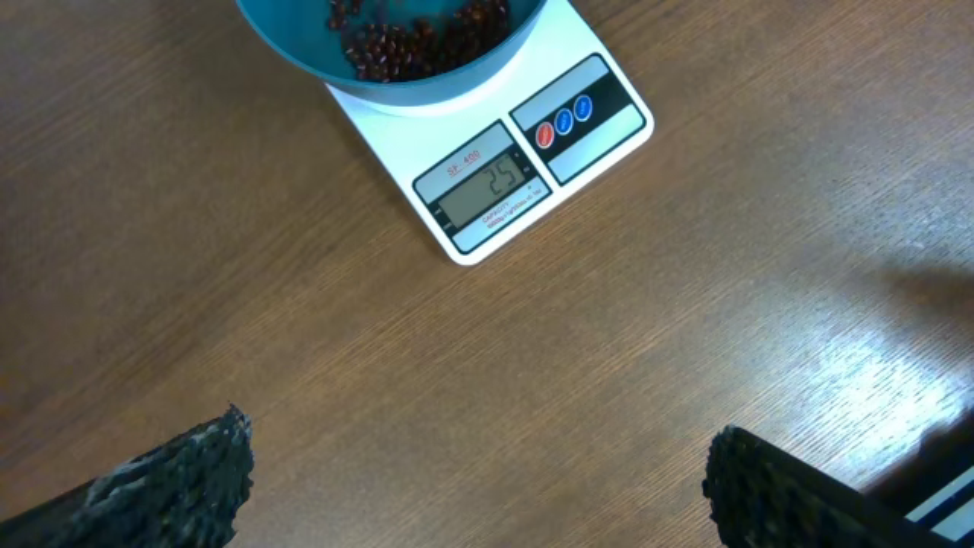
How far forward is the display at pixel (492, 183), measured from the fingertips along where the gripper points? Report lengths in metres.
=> About 0.224 m.
